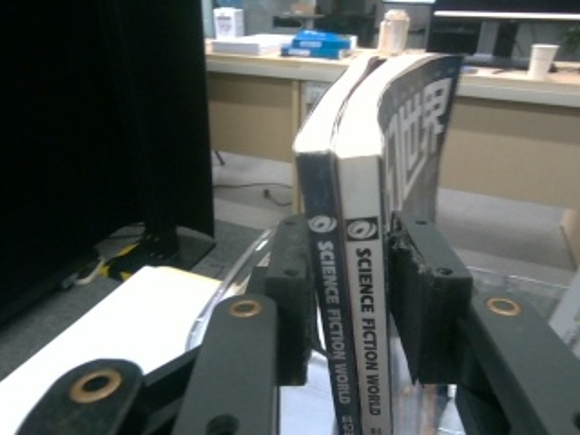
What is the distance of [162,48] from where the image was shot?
1.224 meters

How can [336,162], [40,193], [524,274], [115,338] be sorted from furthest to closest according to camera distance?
[524,274], [40,193], [115,338], [336,162]

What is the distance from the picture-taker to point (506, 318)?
6.6cm

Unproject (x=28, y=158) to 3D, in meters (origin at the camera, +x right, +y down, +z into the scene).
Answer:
(-0.754, -0.170, 1.186)

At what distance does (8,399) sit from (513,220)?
6.810 ft

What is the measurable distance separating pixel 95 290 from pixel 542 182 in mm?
1634

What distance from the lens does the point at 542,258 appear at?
5.291 feet

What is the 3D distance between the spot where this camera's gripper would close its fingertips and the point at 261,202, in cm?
195.6

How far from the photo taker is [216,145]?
1.797 metres

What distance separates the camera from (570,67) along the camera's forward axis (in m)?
1.364

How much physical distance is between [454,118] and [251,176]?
1.307 metres

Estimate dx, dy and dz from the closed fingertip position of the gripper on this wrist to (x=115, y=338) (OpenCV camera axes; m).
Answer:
(-0.183, 0.108, 0.275)

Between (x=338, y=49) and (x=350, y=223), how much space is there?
1592 millimetres

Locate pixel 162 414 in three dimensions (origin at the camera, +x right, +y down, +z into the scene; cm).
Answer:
(-2.0, 3.1, 6.2)

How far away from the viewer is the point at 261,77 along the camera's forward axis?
153.9cm

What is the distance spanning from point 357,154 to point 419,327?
37mm

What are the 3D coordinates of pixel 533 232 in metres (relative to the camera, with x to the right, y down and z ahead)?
(1.163, 0.073, 1.797)

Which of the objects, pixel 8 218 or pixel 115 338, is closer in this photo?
pixel 115 338

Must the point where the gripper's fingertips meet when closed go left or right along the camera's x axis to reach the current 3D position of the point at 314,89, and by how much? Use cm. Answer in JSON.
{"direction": "right", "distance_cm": 7.7}

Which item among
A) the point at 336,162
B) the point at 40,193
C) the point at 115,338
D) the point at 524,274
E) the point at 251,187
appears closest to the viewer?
the point at 336,162

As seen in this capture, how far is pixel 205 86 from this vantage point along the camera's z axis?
1.250 meters

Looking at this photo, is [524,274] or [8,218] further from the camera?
[524,274]

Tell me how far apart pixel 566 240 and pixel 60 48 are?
2.103 metres

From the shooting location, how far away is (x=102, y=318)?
1.351ft

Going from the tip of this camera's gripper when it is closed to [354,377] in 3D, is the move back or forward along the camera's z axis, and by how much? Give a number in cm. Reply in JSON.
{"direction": "back", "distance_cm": 2.0}

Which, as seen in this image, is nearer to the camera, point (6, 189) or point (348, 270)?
point (348, 270)

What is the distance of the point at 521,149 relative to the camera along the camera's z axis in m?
1.271
